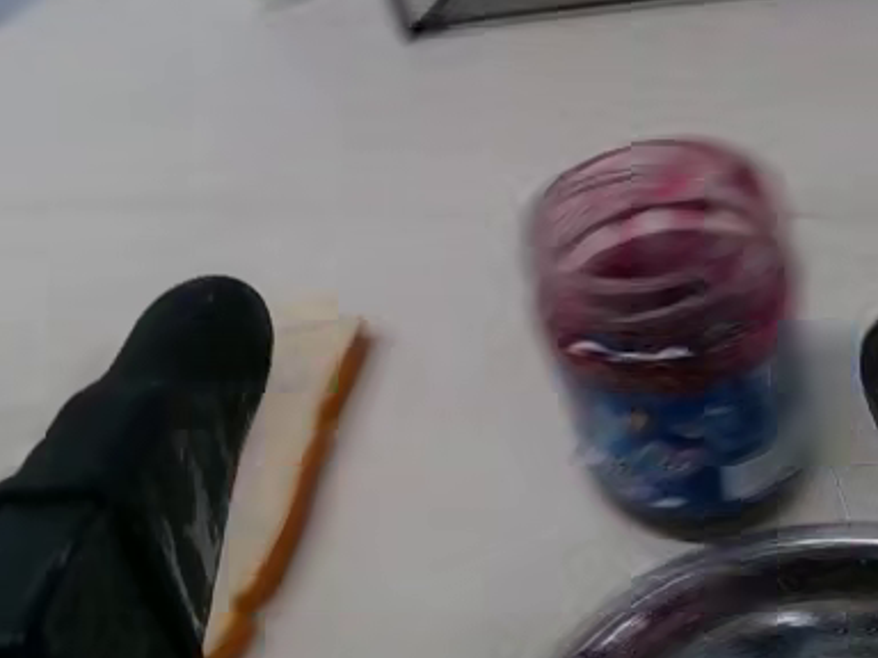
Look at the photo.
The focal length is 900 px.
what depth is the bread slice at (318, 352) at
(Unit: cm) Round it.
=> In this image, the depth of the bread slice at (318, 352) is roughly 29 centimeters.
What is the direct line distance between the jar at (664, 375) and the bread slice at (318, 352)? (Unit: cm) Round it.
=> The direct distance between the jar at (664, 375) and the bread slice at (318, 352) works out to 14 centimeters.
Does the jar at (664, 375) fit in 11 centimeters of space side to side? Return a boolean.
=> True
